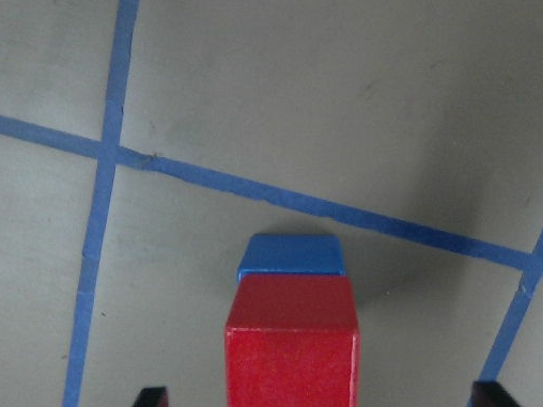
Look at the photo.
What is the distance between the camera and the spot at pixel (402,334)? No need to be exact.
approximately 279mm
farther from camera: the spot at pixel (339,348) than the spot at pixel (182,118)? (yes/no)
no
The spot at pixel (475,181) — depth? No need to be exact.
approximately 253mm
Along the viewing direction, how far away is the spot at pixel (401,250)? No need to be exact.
approximately 266mm
